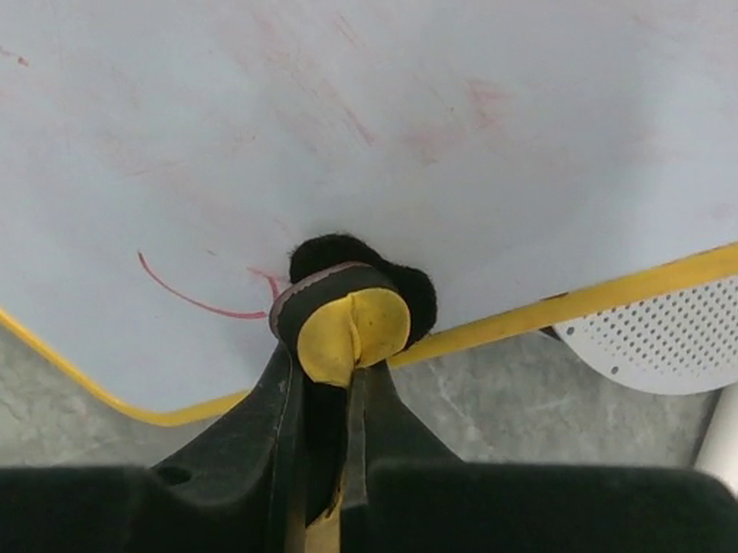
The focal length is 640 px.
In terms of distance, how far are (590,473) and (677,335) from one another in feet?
0.803

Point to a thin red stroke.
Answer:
[188, 298]

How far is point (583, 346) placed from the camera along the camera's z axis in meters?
0.238

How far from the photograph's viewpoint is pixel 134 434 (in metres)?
0.256

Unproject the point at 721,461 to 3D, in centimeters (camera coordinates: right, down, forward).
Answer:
(19.7, 10.3, 35.5)

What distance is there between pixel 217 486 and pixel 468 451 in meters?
0.263

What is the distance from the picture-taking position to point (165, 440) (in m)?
0.261

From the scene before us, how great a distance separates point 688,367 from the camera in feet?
0.856

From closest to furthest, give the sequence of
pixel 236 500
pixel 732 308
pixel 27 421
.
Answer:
pixel 236 500 → pixel 27 421 → pixel 732 308

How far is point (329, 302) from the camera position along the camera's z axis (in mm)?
125

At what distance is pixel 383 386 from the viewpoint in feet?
0.383

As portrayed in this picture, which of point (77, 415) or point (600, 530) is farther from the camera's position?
point (77, 415)

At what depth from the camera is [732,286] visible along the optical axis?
25.8 centimetres

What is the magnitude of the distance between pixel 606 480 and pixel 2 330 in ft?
0.795

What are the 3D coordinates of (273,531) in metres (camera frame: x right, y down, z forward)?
(-0.013, 0.034, 0.084)

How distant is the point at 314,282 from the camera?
5.20 inches

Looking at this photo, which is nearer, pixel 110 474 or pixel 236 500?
pixel 110 474

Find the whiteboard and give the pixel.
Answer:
(314, 106)
